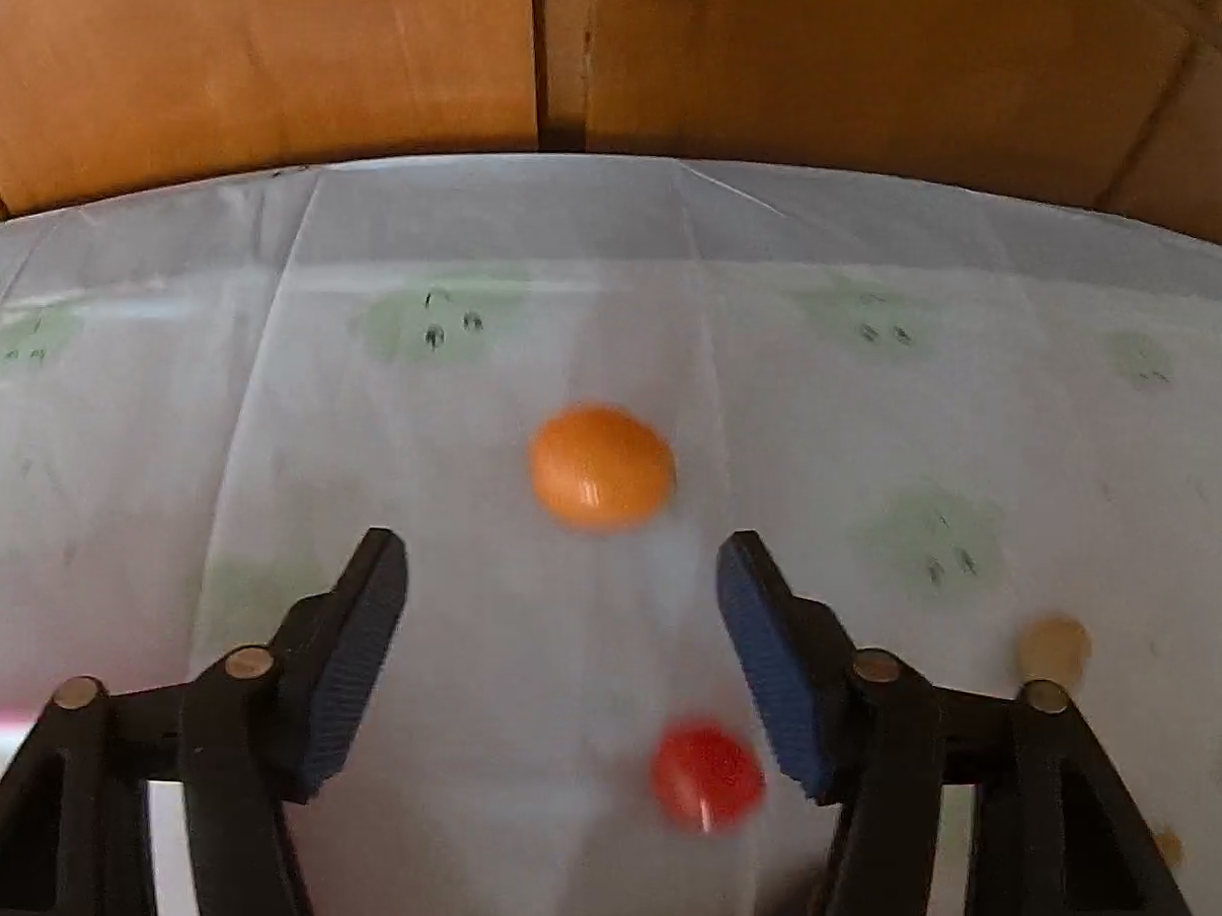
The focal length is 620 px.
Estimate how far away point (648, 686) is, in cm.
15.3
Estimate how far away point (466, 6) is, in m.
0.23
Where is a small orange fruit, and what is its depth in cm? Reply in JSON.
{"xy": [601, 471], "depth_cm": 16.5}
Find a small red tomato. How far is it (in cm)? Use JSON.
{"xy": [702, 773], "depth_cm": 12.5}
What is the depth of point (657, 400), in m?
0.20
